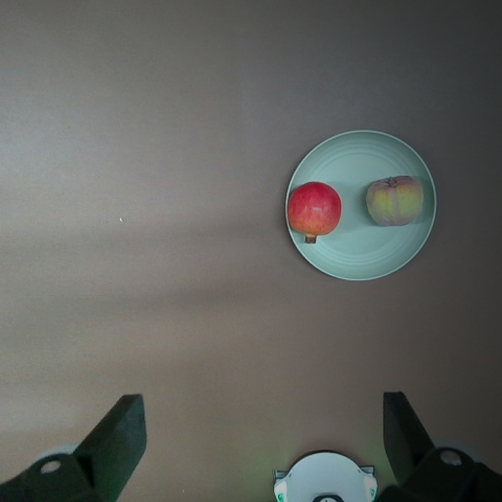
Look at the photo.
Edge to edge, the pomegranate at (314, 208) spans 0.079 m.
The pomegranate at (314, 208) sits 0.552 m from the camera.
